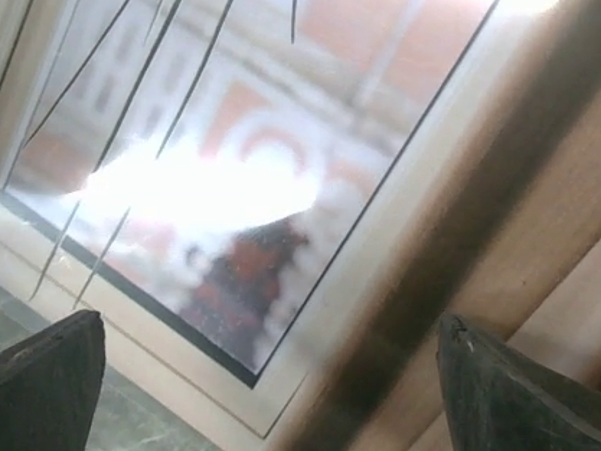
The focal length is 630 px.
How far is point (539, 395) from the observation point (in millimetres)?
92

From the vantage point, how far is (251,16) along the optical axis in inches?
6.44

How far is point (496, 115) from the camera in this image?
14.0 centimetres

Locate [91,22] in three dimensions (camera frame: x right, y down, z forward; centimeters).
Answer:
(-6.2, -6.0, 18.6)

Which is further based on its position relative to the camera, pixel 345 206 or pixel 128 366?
pixel 128 366

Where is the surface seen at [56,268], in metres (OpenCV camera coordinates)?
(-0.081, 0.014, 0.205)

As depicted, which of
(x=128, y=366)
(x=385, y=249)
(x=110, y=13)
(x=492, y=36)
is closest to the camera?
(x=492, y=36)

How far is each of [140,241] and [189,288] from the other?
2.2 cm

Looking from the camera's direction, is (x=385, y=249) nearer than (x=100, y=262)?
Yes

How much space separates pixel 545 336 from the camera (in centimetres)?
14.5

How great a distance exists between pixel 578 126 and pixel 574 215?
0.063 feet

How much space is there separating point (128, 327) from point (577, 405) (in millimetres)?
148

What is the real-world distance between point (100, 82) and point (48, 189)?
40 millimetres

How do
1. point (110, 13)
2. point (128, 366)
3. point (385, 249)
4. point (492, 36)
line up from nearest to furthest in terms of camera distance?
point (492, 36) → point (385, 249) → point (110, 13) → point (128, 366)

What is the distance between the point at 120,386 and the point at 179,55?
0.118 metres

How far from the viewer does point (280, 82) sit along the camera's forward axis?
16.3 centimetres

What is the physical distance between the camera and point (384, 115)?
0.499 ft

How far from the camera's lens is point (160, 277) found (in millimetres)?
192

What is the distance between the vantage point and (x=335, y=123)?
0.158m

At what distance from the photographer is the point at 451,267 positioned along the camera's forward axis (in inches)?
5.98

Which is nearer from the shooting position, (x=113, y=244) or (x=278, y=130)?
(x=278, y=130)

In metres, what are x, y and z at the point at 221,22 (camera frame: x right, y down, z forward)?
(-0.021, -0.054, 0.168)

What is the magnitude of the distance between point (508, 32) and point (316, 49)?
0.046 m
